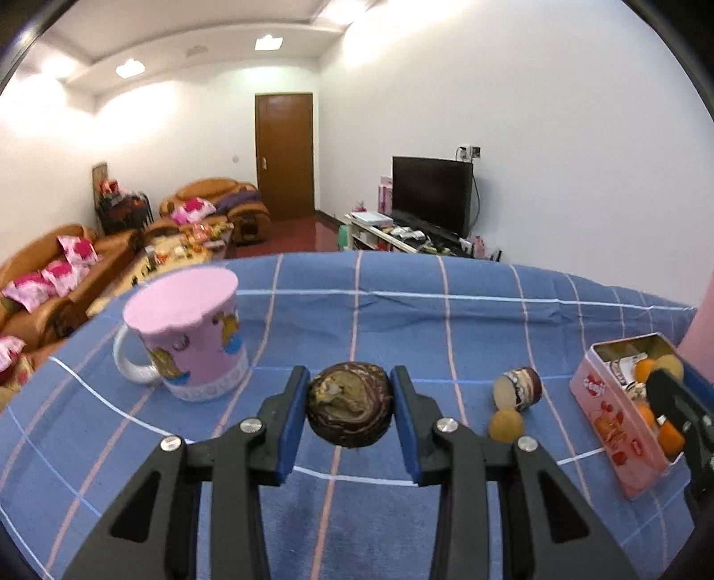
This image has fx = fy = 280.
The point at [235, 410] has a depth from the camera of 188mm.
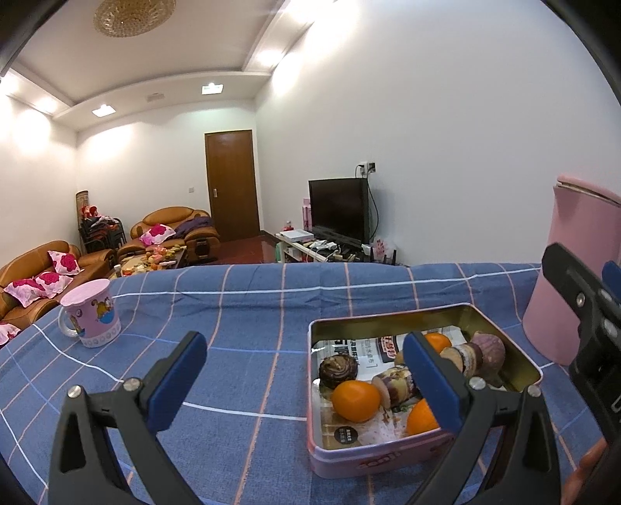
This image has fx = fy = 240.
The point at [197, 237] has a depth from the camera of 3021mm.
